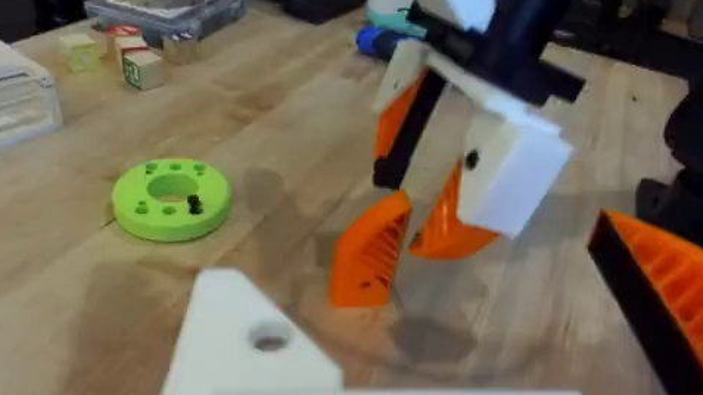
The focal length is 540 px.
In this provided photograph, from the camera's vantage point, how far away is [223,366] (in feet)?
0.392

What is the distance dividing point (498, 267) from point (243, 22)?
0.536 metres

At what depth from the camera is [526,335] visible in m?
0.376

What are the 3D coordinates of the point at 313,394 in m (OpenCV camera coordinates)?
(-0.008, 0.040, 0.107)

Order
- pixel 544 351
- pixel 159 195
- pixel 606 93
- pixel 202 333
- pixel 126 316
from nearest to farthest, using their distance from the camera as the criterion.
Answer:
pixel 202 333
pixel 126 316
pixel 544 351
pixel 159 195
pixel 606 93

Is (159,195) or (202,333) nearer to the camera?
(202,333)

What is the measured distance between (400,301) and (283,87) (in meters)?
0.337

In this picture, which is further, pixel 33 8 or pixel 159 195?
pixel 33 8

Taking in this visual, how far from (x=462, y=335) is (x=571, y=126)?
388 mm

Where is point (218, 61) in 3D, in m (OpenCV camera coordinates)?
(-0.163, -0.168, 0.661)

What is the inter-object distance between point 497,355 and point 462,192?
0.479 ft

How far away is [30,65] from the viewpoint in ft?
1.544

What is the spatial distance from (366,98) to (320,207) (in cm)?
22.4

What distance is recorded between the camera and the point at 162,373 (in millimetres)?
310

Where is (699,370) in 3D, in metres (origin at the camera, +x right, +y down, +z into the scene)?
(0.089, 0.045, 0.139)

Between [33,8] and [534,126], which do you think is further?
[33,8]

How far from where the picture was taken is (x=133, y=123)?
520 mm

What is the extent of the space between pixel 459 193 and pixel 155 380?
7.93 inches

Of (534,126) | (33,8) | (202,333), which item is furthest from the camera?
(33,8)

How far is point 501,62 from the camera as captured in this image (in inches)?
10.09

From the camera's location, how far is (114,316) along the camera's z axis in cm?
33.7

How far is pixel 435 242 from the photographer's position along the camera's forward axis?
28.5 centimetres

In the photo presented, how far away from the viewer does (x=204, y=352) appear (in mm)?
123
